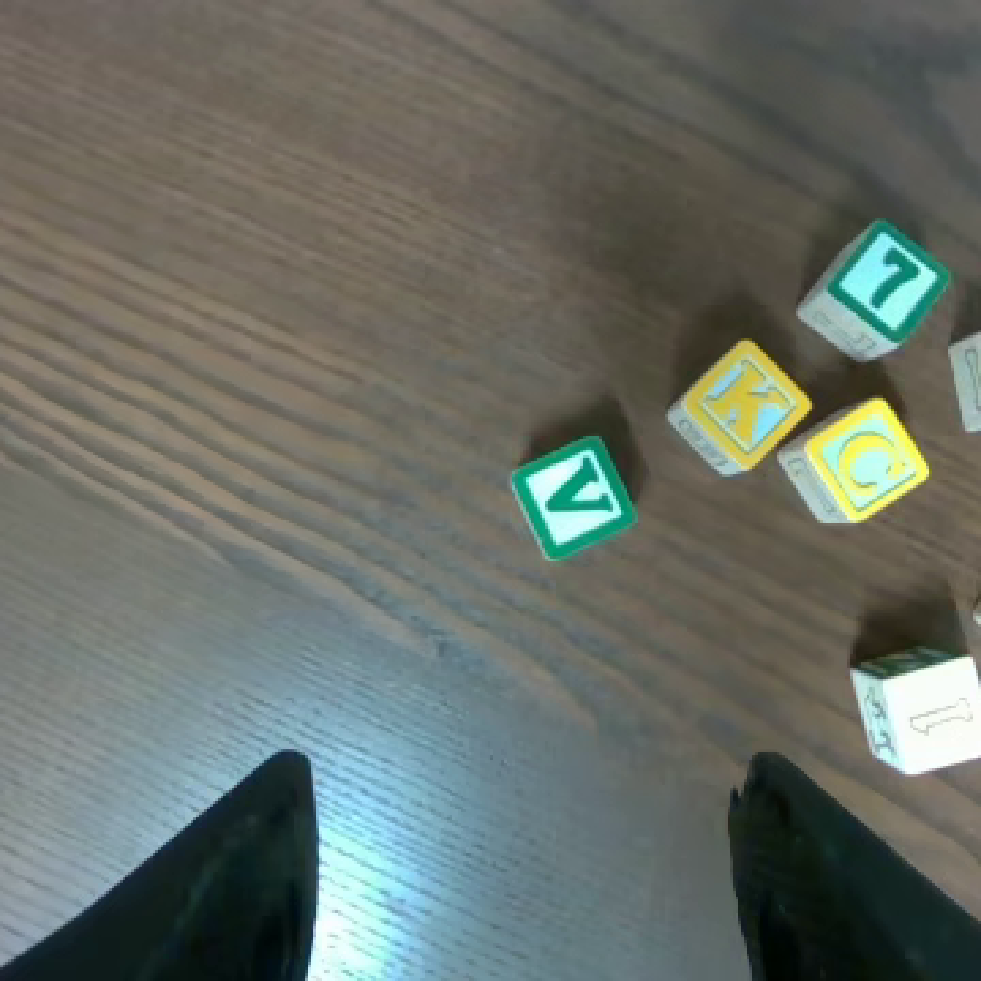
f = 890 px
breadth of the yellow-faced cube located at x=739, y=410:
3.4 cm
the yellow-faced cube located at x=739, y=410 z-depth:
27.1 cm
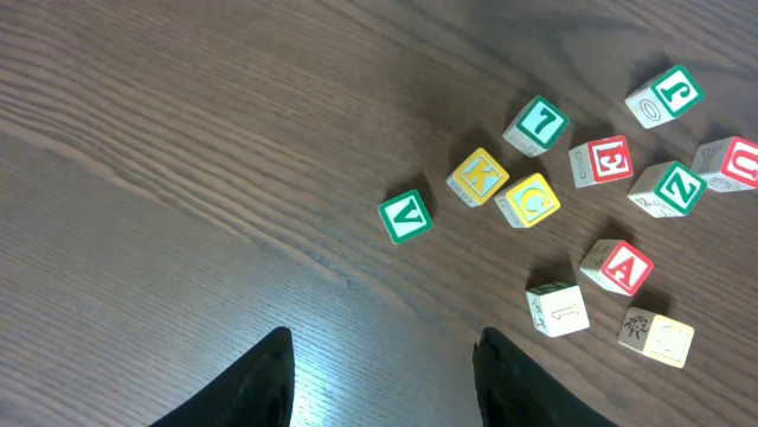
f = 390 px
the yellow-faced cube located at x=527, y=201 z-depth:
27.1 cm
